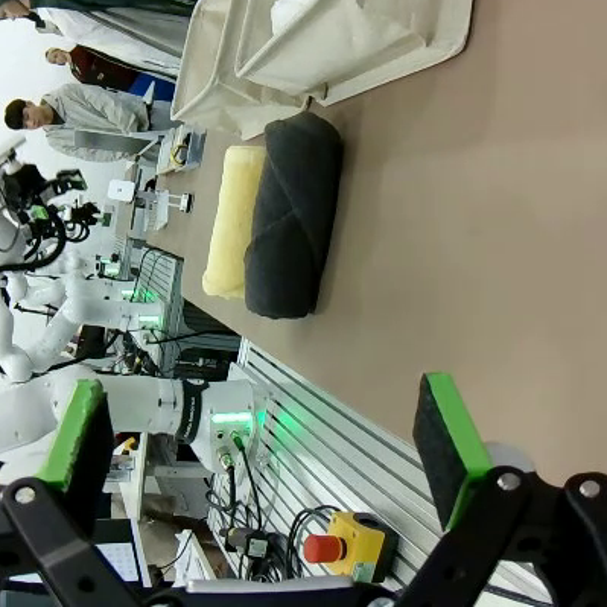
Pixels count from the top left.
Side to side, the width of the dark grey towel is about 0.084 m.
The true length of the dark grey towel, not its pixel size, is 0.217 m.
